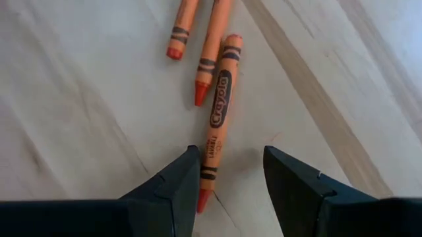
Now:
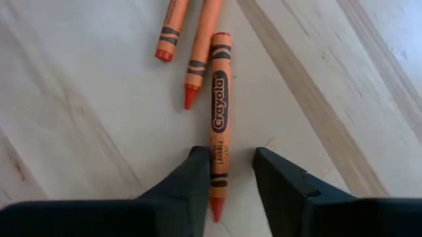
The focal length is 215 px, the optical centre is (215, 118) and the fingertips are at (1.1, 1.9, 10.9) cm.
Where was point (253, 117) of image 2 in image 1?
[257, 114]
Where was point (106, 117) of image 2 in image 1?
[119, 112]
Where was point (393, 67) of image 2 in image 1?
[392, 65]
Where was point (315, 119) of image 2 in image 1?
[318, 115]
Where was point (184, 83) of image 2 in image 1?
[195, 80]
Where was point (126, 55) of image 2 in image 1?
[139, 53]
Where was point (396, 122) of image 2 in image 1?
[396, 117]
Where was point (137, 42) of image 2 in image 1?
[149, 41]
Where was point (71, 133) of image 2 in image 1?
[86, 128]
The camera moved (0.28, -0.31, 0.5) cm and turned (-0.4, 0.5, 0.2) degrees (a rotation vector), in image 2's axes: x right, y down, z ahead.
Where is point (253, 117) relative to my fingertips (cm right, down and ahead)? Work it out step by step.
Match in image 1: (257, 114)
Lens distortion: small
With the camera's turn undone = (257, 114) rotated by (0.4, -0.5, -0.2) degrees = (255, 112)
Shift in y = 112 − 117 = -5 px, too small to triangulate
Depth by eye ≈ 10.3 cm
Right of the camera = (x − centre x) × depth ÷ focal length = (253 − 215) × 10.3 ÷ 215 = 1.8 cm
Down from the camera = (y − centre y) × depth ÷ focal length = (117 − 118) × 10.3 ÷ 215 = 0.0 cm
From the fingertips = (right, down, depth) − fingertips = (1.8, 0.0, 10.3) − (1.1, 1.9, 10.9) = (0.7, -1.9, -0.6) cm
Is that point where the fingertips would close? no
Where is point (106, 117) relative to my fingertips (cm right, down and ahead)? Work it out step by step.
Match in image 1: (119, 112)
Lens distortion: small
With the camera's turn undone = (119, 112) rotated by (0.4, -0.5, -0.2) degrees = (117, 111)
Shift in x = 117 − 106 = 11 px
Pixels from centre = 117 − 215 = -98 px
Depth = (focal length × move right − pixels from centre × move ahead) ÷ shift = (215 × 0.28 − (-98) × 0.5) ÷ 11 = (60.2 − (-49)) ÷ 11 = 109.2 ÷ 11 = 9.9 cm
Right of the camera = (x − centre x) × depth ÷ focal length = (106 − 215) × 9.9 ÷ 215 = -5.0 cm
Down from the camera = (y − centre y) × depth ÷ focal length = (117 − 118) × 9.9 ÷ 215 = 0.0 cm
From the fingertips = (right, down, depth) − fingertips = (-5.0, 0.0, 9.9) − (1.1, 1.9, 10.9) = (-6.1, -1.9, -1.0) cm
Is that point where the fingertips would close? no
